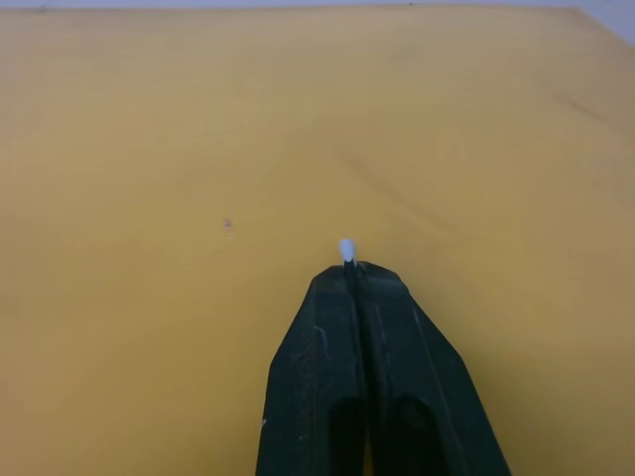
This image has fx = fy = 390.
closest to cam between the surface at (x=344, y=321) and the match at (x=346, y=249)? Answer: The surface at (x=344, y=321).
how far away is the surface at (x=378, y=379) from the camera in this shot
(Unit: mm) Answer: 62 mm.
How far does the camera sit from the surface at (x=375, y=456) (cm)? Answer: 6.3 cm.
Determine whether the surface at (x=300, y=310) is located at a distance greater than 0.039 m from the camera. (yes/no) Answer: Yes.
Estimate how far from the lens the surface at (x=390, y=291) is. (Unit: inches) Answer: 3.0 in.
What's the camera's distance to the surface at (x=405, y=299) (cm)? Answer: 7.4 cm.
